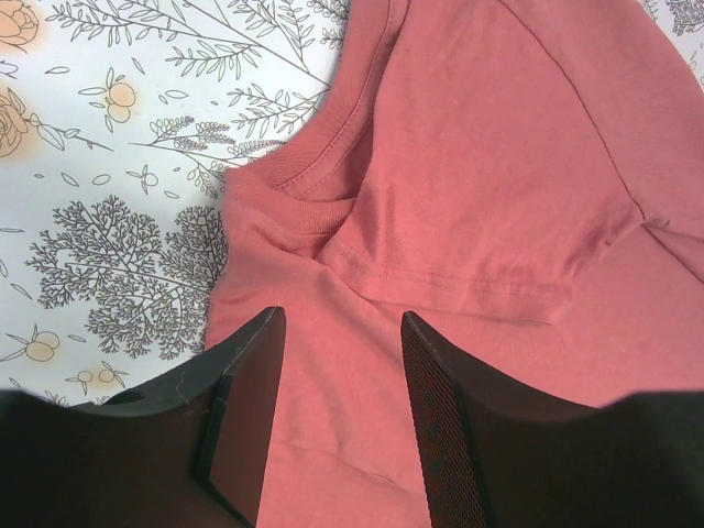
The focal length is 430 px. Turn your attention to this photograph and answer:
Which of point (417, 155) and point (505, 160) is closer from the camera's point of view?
point (417, 155)

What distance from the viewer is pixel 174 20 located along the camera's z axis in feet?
0.601

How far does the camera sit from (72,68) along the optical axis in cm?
17.5

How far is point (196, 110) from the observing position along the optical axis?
7.64 inches

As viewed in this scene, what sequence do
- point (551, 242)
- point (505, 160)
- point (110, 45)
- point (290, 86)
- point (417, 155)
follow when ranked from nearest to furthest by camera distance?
point (110, 45)
point (290, 86)
point (417, 155)
point (505, 160)
point (551, 242)

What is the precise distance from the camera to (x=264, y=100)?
0.667 feet

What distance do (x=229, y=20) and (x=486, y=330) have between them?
0.227m

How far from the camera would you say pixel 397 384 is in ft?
0.872

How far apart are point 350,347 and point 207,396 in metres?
0.175

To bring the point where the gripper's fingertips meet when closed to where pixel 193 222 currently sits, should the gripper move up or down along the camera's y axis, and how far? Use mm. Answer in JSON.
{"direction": "up", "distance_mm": 40}

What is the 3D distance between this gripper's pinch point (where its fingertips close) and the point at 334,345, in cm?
9.8

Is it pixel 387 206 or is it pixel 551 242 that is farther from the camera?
pixel 551 242

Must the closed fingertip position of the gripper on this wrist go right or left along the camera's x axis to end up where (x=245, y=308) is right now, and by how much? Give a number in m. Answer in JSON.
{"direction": "left", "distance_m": 0.048}

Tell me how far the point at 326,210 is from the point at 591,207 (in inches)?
7.15

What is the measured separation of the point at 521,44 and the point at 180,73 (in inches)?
7.37

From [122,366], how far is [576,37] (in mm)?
314

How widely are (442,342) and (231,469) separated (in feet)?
0.190

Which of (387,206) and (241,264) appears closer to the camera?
(241,264)

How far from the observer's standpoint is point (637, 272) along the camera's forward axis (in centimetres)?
31.9

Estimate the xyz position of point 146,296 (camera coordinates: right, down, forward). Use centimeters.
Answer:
(-9.4, 1.4, 20.5)

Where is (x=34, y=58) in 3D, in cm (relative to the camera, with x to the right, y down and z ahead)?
(-12.3, -8.3, 17.0)

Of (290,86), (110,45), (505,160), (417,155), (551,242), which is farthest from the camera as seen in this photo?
(551,242)

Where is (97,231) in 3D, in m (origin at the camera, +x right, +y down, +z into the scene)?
(-0.110, -0.016, 0.191)

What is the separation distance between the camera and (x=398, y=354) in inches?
10.16

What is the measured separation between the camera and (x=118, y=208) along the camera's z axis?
192mm

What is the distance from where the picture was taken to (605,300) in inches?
12.38

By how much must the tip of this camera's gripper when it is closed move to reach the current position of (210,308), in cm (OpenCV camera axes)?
(-6.5, 0.2, 6.7)
